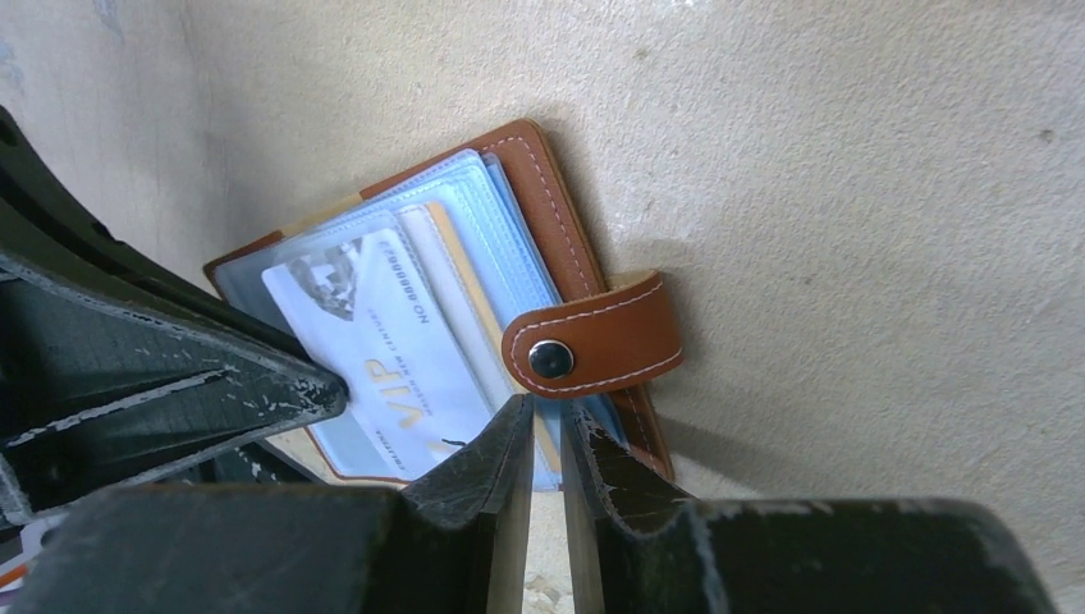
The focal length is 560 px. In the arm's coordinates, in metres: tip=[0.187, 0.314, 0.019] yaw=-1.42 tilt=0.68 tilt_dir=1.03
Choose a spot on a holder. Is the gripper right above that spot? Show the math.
Holder: pixel (550, 192)
Spot straight below the gripper: (545, 413)
Gap right in the image ~ 0.001 m
Gap up in the image ~ 0.059 m
Image right, in the arm's axes = (cos(yaw), sin(yaw)) = (cos(-1.42), sin(-1.42)) = (0.150, -0.989)
Image up, in the arm's axes = (-sin(yaw), cos(yaw)) = (0.989, 0.150)
Move = gap right * image right + gap up * image up = 0.001 * (0.150, -0.989) + 0.059 * (0.989, 0.150) = (0.059, 0.008) m
Target = tip + move = (0.187, 0.314) + (0.059, 0.008) = (0.246, 0.322) m
Length of the move = sqrt(0.059**2 + 0.008**2) = 0.060 m
Lined up (within 0.02 m)? 0.060 >= 0.02, so no
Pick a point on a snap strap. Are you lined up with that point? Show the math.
Snap strap: pixel (595, 335)
Spot straight below the gripper: (545, 413)
Gap right in the image ~ 0.020 m
Gap up in the image ~ 0.031 m
Image right, in the arm's axes = (cos(yaw), sin(yaw)) = (cos(-1.42), sin(-1.42)) = (0.150, -0.989)
Image up, in the arm's axes = (-sin(yaw), cos(yaw)) = (0.989, 0.150)
Move = gap right * image right + gap up * image up = 0.020 * (0.150, -0.989) + 0.031 * (0.989, 0.150) = (0.034, -0.015) m
Target = tip + move = (0.187, 0.314) + (0.034, -0.015) = (0.221, 0.299) m
Length of the move = sqrt(0.034**2 + (-0.015)**2) = 0.037 m
Lined up (within 0.02 m)? 0.037 >= 0.02, so no
